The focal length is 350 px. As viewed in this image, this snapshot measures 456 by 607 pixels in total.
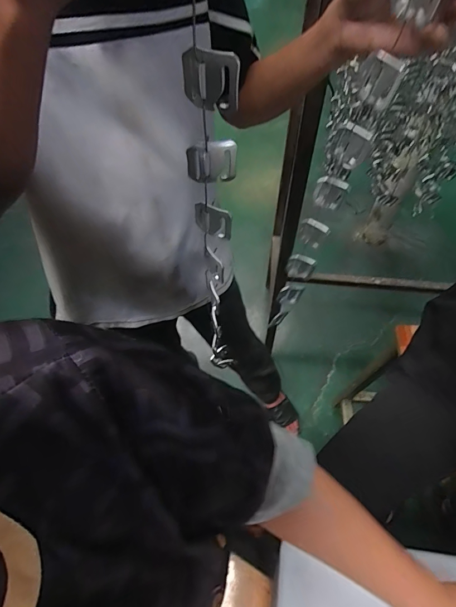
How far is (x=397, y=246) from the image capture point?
6.104 feet

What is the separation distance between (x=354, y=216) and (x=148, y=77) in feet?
5.08

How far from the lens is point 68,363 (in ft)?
0.50

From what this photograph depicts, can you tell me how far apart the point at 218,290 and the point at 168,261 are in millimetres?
191

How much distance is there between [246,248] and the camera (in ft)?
5.55

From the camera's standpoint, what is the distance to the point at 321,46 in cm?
37.5

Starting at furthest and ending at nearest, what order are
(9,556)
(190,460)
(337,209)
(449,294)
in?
1. (337,209)
2. (449,294)
3. (190,460)
4. (9,556)

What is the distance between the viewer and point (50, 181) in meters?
0.39

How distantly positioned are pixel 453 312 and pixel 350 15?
444 millimetres

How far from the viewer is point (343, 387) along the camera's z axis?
4.554 ft

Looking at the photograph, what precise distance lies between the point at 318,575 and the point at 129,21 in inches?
26.13

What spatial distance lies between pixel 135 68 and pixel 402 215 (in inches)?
69.58

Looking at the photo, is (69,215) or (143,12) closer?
(143,12)

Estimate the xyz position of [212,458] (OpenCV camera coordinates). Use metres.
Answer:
(-0.008, 0.085, 0.190)

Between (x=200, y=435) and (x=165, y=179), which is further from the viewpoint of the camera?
(x=165, y=179)

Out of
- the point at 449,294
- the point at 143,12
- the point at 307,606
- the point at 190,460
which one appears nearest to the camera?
the point at 190,460

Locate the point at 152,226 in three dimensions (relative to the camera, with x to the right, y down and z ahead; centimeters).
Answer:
(-11.1, -11.3, 50.9)

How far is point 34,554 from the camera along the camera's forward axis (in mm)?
138

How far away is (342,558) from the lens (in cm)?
32.7

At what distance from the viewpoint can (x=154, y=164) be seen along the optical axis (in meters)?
0.45

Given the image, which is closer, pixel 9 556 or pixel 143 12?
pixel 9 556

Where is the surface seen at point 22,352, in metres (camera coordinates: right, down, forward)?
(-0.088, 0.021, 0.148)

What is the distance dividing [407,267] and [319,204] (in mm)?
614
